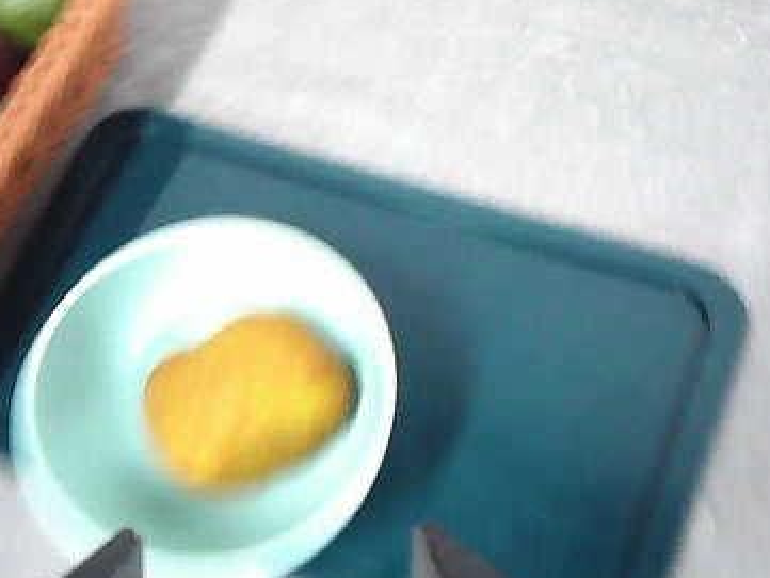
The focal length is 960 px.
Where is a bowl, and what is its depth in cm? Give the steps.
Location: (92, 478)
Edge pixels: (43, 327), (371, 481)
Size in pixels = sqrt((371 - 43)^2 + (481 - 327)^2) = 362 px
Real size: about 12.0 cm
Distance from the camera = focal length * real size / size in pixels = 960 * 12.0 / 362 = 31.8 cm
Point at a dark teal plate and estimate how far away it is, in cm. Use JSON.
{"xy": [566, 357], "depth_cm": 34.1}
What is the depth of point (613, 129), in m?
0.375
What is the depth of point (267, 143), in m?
0.394
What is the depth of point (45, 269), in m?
0.392
